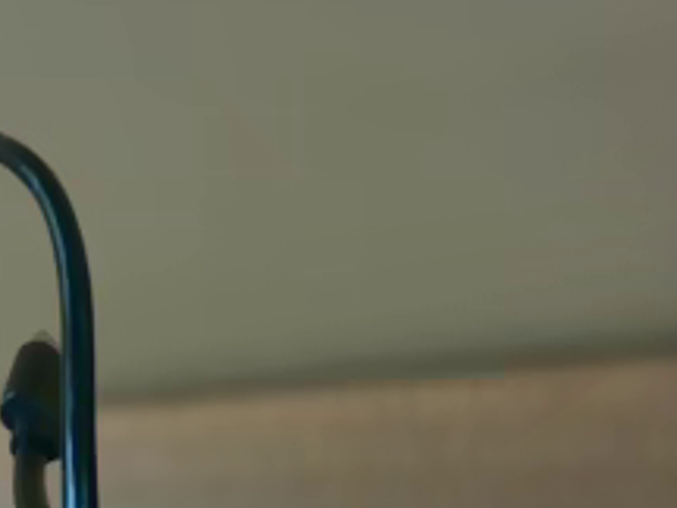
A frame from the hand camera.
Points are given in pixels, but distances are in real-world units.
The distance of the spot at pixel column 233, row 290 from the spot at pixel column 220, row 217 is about 5.7 centimeters.
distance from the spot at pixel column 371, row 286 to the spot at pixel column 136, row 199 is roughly 12.9 centimeters
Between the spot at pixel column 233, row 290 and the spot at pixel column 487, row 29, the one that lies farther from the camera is the spot at pixel column 233, row 290.
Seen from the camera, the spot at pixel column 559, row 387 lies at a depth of 53.6 centimeters.
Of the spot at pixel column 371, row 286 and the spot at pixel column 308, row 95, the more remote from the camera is the spot at pixel column 371, row 286.
